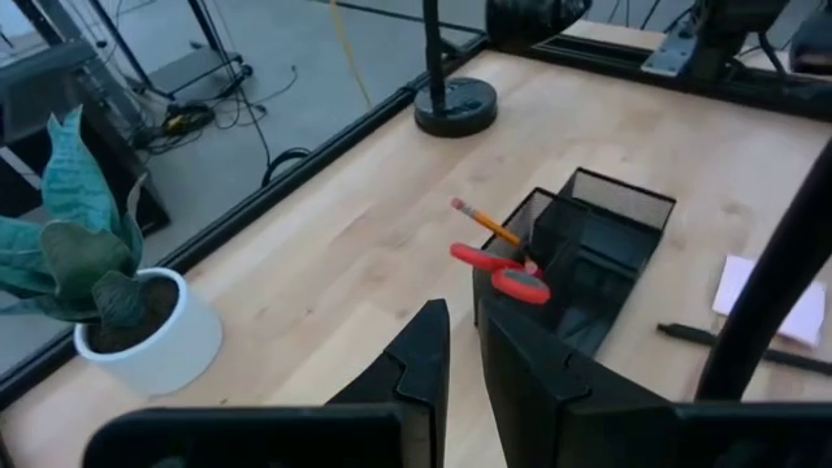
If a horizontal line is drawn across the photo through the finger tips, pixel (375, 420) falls below it.
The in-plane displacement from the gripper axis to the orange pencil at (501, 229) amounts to 55 millimeters right and 54 millimeters down.
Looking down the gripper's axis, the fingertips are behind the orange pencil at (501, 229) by 225 millimeters.
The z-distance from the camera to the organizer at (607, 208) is 466 millimeters.
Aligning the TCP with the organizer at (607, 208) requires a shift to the right.
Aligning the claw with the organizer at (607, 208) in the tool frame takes 198 millimeters right and 73 millimeters down.
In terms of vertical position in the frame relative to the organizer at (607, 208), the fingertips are further down.
